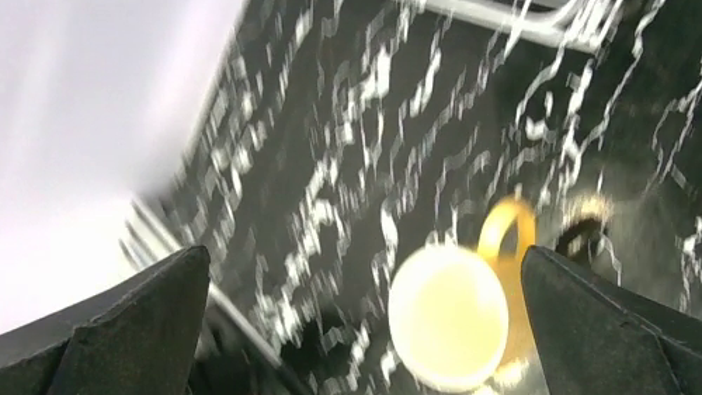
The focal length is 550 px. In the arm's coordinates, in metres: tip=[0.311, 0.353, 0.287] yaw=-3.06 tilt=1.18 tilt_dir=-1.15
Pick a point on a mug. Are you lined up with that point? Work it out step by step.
Mug: pixel (457, 312)
Going straight down, the gripper lands at: (633, 278)
Gap right in the image ≈ -0.074 m
Gap up in the image ≈ -0.020 m
Image right, in the arm's axes = (cos(yaw), sin(yaw)) = (cos(-3.06), sin(-3.06)) = (-0.997, -0.082)
Image up, in the arm's axes = (-sin(yaw), cos(yaw)) = (0.082, -0.997)
Move = gap right × image right + gap up × image up = -0.074 × (-0.997, -0.082) + (-0.020) × (0.082, -0.997) = (0.072, 0.026) m
Goal = tip + move = (0.311, 0.353) + (0.072, 0.026) = (0.383, 0.379) m
Length of the move = √(0.072² + 0.026²) = 0.077 m
Lined up (within 0.02 m)? 0.077 ≥ 0.02, so no
